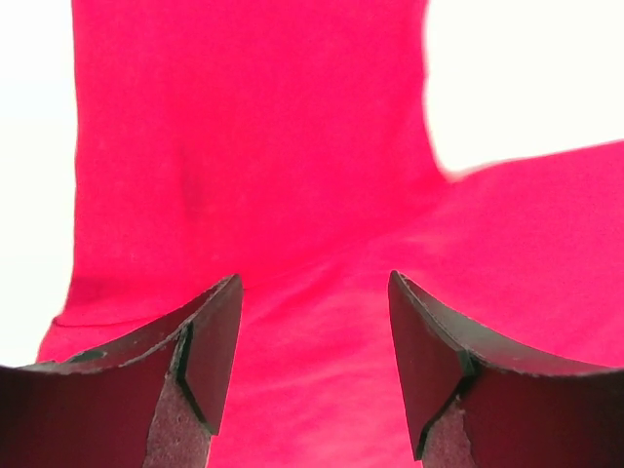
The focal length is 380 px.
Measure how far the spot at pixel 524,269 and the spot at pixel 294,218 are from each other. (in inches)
approximately 6.6 in
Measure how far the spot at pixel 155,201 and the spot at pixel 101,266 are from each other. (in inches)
approximately 1.6 in
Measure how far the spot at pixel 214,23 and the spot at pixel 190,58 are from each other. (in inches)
approximately 0.8 in
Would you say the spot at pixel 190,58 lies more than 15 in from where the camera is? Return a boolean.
false
